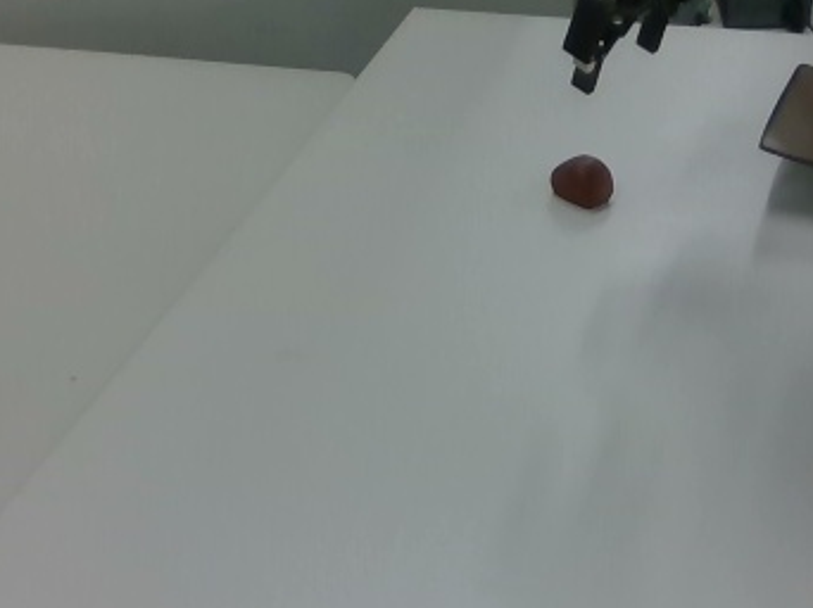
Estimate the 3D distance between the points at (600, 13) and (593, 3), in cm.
1.0
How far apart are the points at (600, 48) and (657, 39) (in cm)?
10.2
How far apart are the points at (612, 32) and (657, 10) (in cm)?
9.0
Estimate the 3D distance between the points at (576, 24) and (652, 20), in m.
0.123
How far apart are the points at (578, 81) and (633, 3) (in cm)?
8.2
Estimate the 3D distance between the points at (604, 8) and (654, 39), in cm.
14.1
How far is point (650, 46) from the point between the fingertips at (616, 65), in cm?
4.3
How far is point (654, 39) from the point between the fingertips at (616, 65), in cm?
4.5
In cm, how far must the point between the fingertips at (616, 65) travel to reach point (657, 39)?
4.6
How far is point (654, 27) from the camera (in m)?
1.299
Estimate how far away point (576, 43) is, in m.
1.223
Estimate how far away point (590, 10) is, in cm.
119.4
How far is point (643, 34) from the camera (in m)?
1.313
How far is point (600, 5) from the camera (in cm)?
118.5
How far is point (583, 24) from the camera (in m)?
1.204
